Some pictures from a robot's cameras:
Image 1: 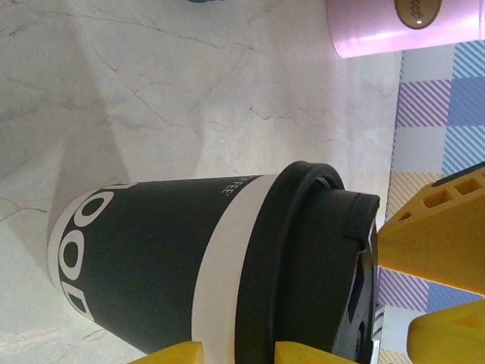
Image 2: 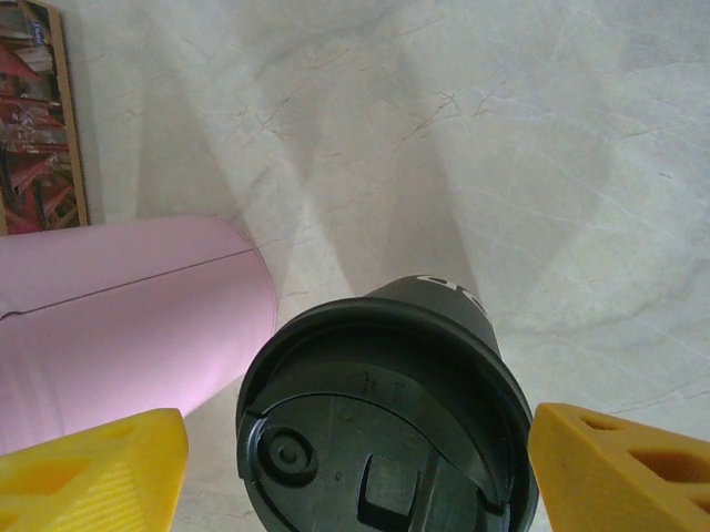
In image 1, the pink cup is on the right.
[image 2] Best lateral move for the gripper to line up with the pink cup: left.
